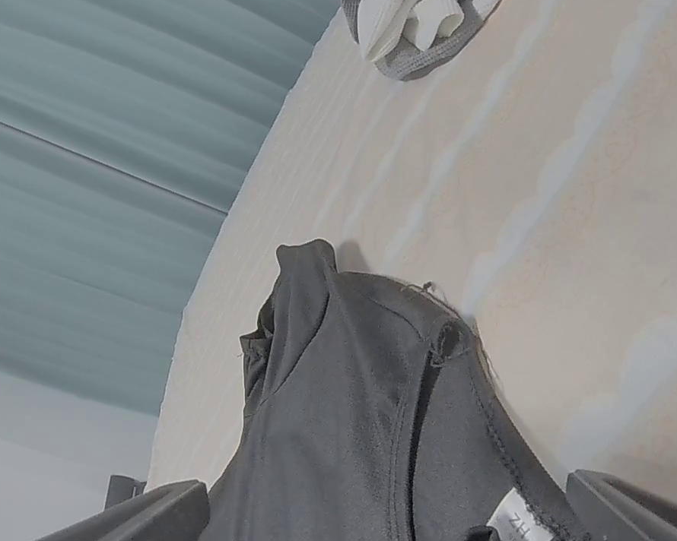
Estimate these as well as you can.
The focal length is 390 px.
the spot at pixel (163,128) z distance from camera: 143.3 centimetres
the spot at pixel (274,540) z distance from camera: 22.6 centimetres
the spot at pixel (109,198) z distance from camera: 156.3 centimetres
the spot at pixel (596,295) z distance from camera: 10.9 centimetres
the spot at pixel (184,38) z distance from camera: 125.8 centimetres
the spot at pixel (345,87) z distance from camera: 49.6 centimetres
